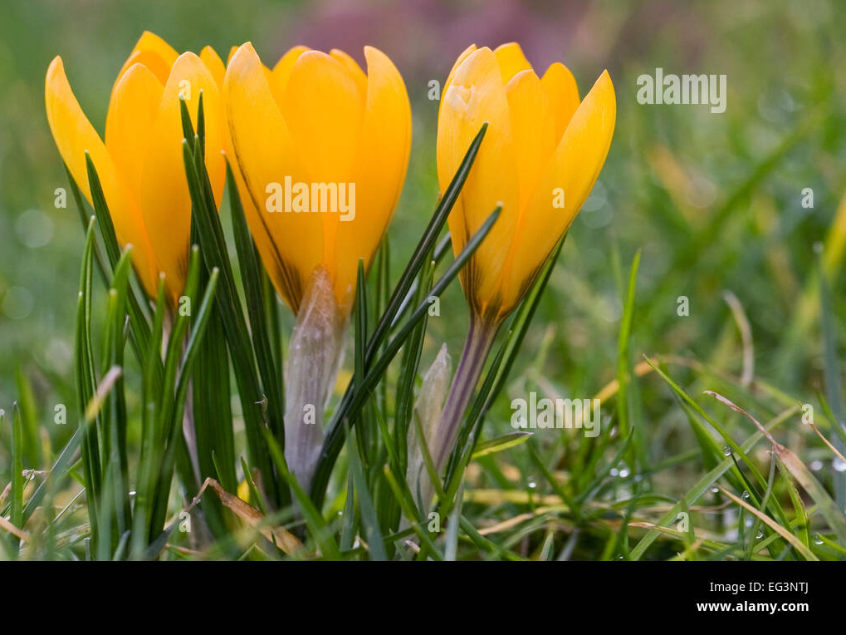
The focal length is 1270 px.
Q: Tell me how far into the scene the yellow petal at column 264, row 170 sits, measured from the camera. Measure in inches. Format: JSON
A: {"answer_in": 6.9}
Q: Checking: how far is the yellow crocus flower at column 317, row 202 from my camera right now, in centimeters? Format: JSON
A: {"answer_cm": 17.9}
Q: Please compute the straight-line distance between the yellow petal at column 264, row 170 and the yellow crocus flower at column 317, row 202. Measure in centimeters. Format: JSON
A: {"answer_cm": 0.9}
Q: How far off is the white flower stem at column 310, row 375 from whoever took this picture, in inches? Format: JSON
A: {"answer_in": 7.4}
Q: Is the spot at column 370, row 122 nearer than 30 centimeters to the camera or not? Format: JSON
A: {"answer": true}
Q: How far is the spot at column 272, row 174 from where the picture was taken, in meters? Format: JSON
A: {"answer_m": 0.175}
